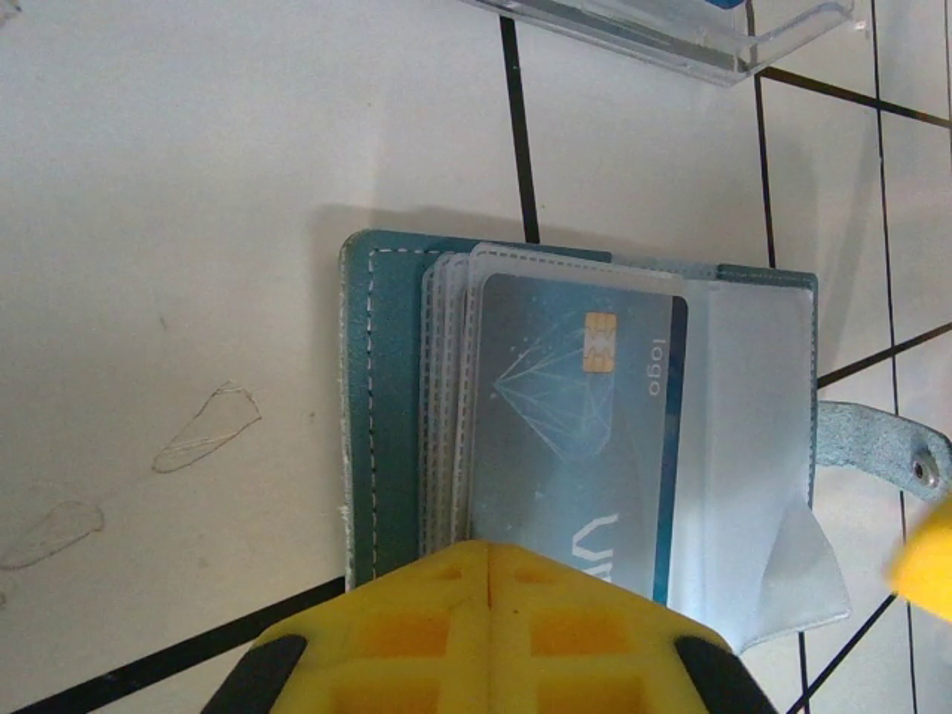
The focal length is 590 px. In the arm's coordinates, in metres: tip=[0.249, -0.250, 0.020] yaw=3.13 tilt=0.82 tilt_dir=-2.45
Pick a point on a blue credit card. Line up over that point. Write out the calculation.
Blue credit card: pixel (580, 372)
Going straight down, the gripper lands at: (438, 557)
Offset right in the image: about 0.021 m
Offset up in the image: about 0.032 m
Image right, in the arm's axes = (cos(yaw), sin(yaw)) = (cos(3.13), sin(3.13)) = (-1.000, 0.012)
Image up, in the arm's axes = (-sin(yaw), cos(yaw)) = (-0.012, -1.000)
Move = offset right * image right + offset up * image up = 0.021 * (-1.000, 0.012) + 0.032 * (-0.012, -1.000) = (-0.021, -0.032) m
Goal = tip + move = (0.249, -0.250) + (-0.021, -0.032) = (0.228, -0.282) m
Length of the move = sqrt((-0.021)^2 + (-0.032)^2) = 0.038 m
Lined up before moving (within 0.02 m)? 0.038 >= 0.02, so no
